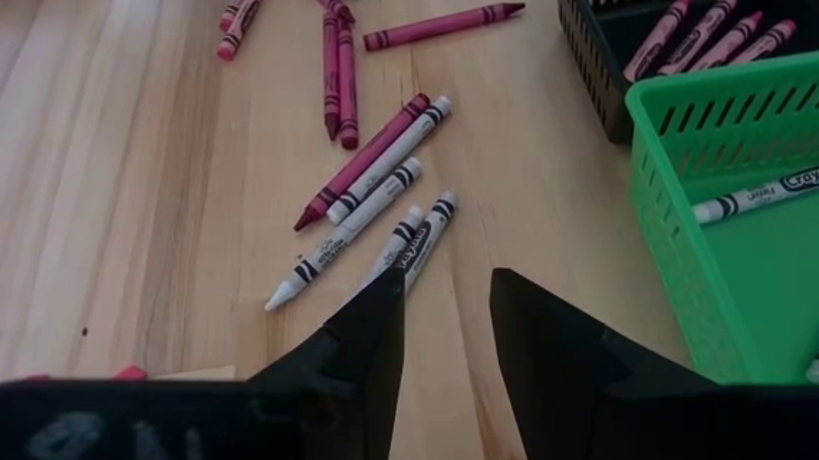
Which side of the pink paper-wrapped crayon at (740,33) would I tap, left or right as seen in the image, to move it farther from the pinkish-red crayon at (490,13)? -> left
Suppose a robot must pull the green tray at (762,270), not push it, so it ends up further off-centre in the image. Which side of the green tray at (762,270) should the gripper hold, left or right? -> right
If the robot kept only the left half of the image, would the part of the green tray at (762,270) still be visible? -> no
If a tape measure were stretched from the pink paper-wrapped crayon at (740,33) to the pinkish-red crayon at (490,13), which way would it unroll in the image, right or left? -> left
